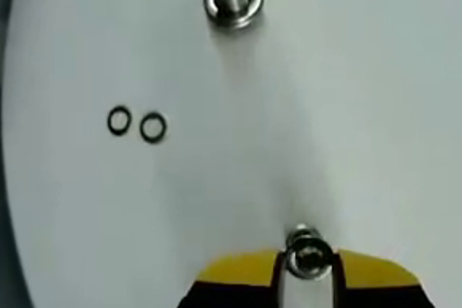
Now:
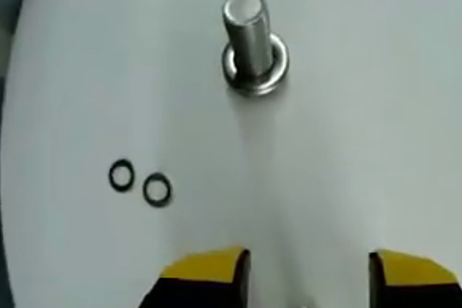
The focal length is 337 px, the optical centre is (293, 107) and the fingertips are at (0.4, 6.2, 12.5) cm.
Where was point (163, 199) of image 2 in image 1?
[158, 135]
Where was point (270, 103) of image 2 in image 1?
[249, 37]
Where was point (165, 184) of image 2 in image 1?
[160, 121]
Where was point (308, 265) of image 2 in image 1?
[300, 187]
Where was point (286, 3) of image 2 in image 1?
out of view
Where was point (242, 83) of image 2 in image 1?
[222, 20]
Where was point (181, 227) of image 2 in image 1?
[177, 164]
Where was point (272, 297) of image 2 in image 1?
[269, 221]
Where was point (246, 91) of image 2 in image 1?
[227, 26]
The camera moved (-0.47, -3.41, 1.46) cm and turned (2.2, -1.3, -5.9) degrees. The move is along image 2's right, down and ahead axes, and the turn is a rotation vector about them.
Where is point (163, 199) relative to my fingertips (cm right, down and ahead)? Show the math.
Match in image 1: (158, 135)
Lens distortion: too large to triangulate
Depth ≈ 17.0 cm
Right of the camera ≈ -7.1 cm
Down from the camera ≈ 5.0 cm
Offset = (right, down, depth) − fingertips = (-7.1, 5.0, 17.0) − (0.4, 6.2, 12.5) = (-7.5, -1.2, 4.5) cm
Between the fingers? no
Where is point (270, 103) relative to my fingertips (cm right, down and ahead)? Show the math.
Match in image 1: (249, 37)
Lens distortion: small
Without the rotation = (249, 37) rotated by (-2.2, 1.3, 5.9) degrees = (264, 47)
Shift in y = 47 − 103 = -56 px
Pixels from centre = 47 − 107 = -60 px
Depth = (focal length × move down − pixels from centre × move ahead) / shift = (337 × (-3.41) − (-60) × 1.46) / (-56) = (-1149.17 − (-87.6)) / (-56) = -1061.57 / (-56) = 19.0 cm
Right of the camera = (x − centre x) × depth / focal length = (270 − 293) × 19.0 / 337 = -1.3 cm
Down from the camera = (y − centre y) × depth / focal length = (103 − 107) × 19.0 / 337 = -0.2 cm
Offset = (right, down, depth) − fingertips = (-1.3, -0.2, 19.0) − (0.4, 6.2, 12.5) = (-1.7, -6.4, 6.5) cm
Between the fingers? no
